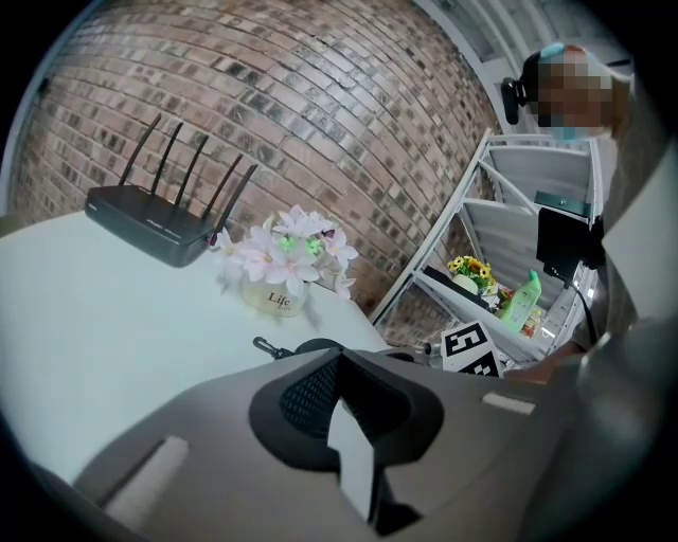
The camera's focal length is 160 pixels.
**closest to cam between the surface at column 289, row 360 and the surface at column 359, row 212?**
the surface at column 289, row 360

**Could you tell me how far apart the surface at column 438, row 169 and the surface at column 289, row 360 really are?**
0.836 meters

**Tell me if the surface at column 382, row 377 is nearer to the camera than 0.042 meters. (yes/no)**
no

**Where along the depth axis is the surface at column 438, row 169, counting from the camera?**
0.569 meters

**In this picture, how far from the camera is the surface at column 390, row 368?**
0.074 meters

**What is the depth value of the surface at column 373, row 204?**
0.539 meters

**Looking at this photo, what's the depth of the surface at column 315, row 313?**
0.379 meters

